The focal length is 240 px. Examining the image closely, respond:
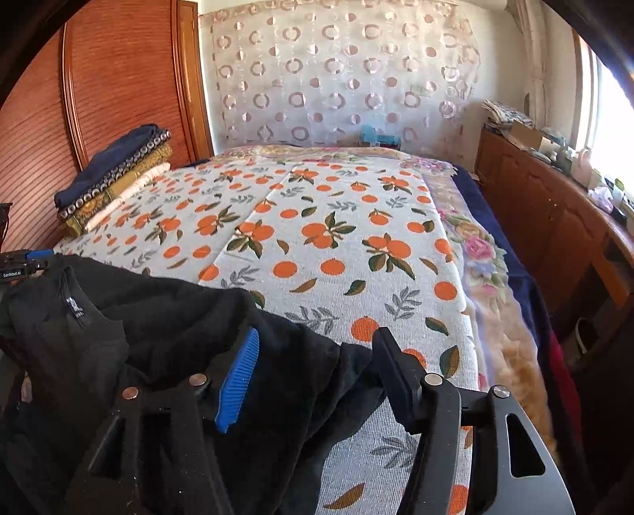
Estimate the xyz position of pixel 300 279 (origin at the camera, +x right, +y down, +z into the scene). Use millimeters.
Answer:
(-13, 9, 202)

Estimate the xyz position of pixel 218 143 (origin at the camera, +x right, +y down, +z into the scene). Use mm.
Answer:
(-963, -1249, 2055)

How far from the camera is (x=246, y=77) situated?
155.9 centimetres

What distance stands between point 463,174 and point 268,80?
1.679 metres

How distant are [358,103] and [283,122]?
26.01 inches

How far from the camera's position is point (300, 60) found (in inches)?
55.55

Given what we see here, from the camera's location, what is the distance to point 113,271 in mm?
192

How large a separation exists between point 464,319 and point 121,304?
0.937ft

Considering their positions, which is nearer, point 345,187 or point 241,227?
point 241,227

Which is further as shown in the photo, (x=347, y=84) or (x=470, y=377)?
(x=347, y=84)

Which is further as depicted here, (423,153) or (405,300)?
(423,153)

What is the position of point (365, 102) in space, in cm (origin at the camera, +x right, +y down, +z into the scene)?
(40.6, -134.0, 158.9)

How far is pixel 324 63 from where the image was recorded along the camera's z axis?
55.66 inches

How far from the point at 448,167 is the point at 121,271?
1.440 metres

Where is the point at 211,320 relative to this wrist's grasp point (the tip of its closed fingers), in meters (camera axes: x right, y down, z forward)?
(-0.069, -0.003, 0.017)

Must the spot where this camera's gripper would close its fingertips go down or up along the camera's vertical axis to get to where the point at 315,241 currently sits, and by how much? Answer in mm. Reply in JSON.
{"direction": "up", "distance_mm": 64}

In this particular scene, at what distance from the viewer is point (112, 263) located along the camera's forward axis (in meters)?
0.229

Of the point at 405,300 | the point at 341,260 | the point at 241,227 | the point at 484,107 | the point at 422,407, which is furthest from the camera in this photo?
the point at 484,107

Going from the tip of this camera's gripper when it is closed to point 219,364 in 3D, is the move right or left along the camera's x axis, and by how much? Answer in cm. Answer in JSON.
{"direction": "left", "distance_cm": 3.7}

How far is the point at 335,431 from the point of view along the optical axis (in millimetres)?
103

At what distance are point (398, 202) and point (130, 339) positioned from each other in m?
0.320

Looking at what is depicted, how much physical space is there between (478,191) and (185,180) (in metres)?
1.167

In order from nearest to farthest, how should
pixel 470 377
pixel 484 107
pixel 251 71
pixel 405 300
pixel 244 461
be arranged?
pixel 244 461 < pixel 470 377 < pixel 405 300 < pixel 484 107 < pixel 251 71

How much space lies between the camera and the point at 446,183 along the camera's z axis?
38.09 inches

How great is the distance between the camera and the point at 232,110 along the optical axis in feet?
5.897

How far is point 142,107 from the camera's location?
73.3 cm

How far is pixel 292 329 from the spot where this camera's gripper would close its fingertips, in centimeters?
2.0
